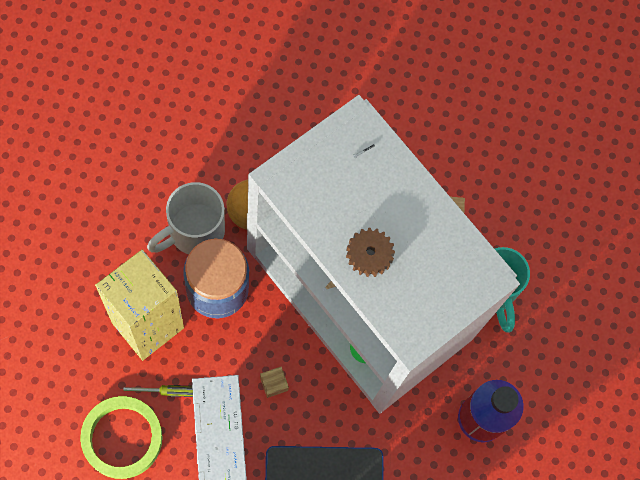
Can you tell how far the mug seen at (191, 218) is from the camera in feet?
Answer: roughly 5.4 ft
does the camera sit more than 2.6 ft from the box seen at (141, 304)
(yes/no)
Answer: yes
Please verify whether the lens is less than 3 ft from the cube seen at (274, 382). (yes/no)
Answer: no
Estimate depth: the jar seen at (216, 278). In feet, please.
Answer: roughly 5.0 ft
